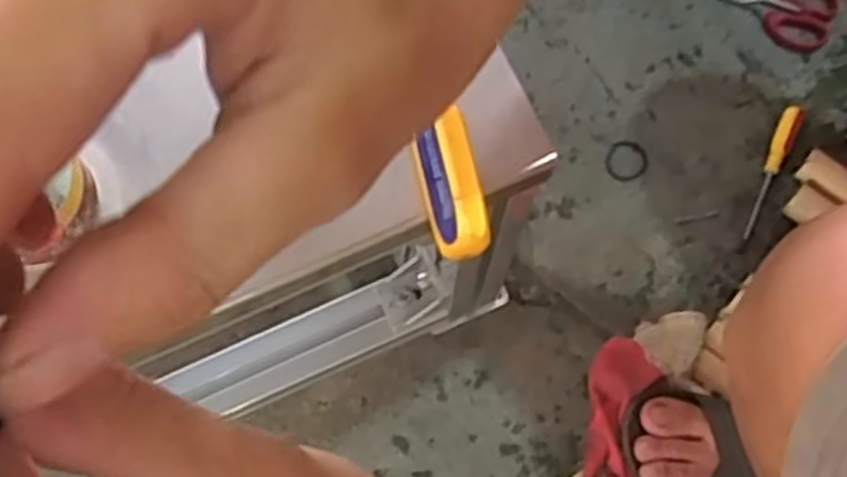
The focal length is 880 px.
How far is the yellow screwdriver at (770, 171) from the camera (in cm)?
72.5
